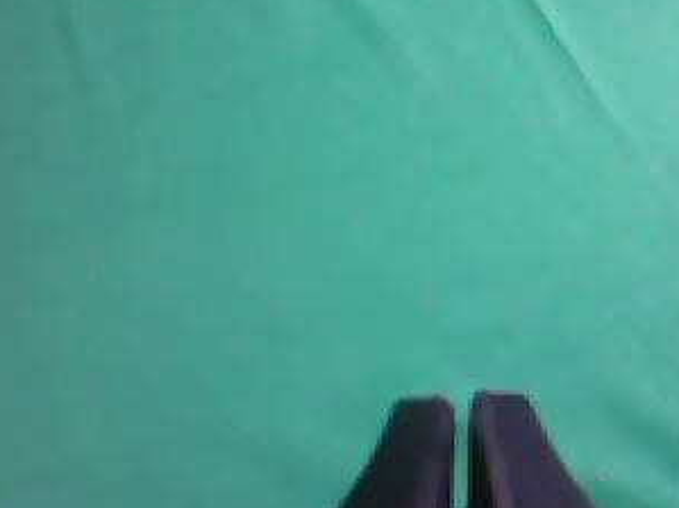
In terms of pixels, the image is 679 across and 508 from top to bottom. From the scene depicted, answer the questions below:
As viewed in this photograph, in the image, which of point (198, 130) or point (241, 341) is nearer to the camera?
point (241, 341)

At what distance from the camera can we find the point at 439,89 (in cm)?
52.0

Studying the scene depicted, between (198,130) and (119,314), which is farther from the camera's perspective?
(198,130)

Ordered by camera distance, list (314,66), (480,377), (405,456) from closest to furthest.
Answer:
(405,456)
(480,377)
(314,66)

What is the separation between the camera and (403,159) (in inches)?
19.50

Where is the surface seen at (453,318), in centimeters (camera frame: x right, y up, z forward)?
(4.6, -2.6, 45.0)

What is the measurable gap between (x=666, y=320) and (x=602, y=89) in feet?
0.420

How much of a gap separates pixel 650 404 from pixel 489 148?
0.453 feet

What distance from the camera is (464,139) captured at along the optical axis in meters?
0.503

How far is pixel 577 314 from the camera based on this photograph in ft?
1.483

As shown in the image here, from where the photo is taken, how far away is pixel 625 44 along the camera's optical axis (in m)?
0.539

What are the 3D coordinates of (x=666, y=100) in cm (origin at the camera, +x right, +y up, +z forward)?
(15.6, 7.3, 51.9)

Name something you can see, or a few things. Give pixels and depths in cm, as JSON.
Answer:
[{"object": "table", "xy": [180, 137], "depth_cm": 49.9}]

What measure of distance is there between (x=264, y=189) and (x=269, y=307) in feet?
0.195

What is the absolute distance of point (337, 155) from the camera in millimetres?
496

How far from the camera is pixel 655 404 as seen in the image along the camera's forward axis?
430 mm

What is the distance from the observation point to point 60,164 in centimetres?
48.9

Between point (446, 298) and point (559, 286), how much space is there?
0.048m
